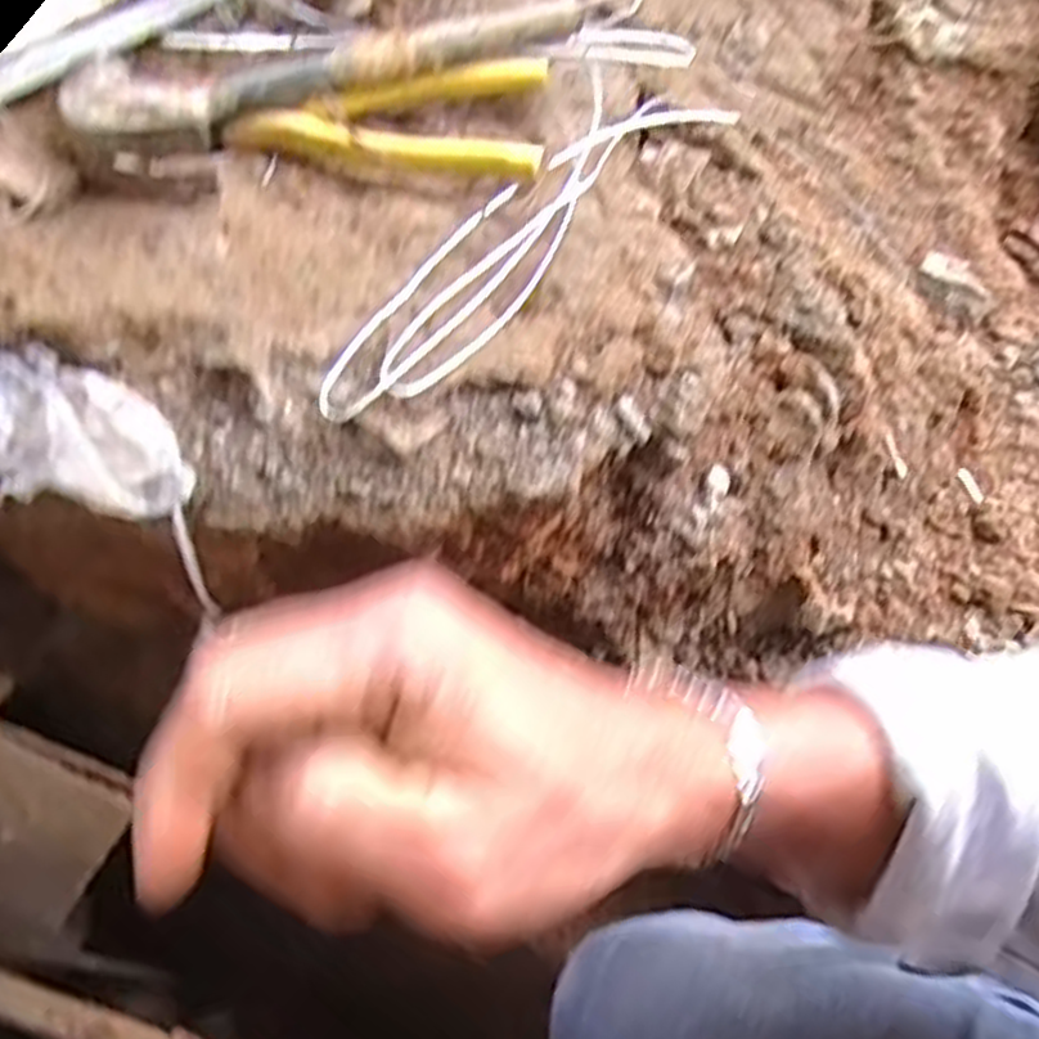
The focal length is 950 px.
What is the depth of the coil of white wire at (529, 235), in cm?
45.4
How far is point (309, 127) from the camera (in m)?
0.433
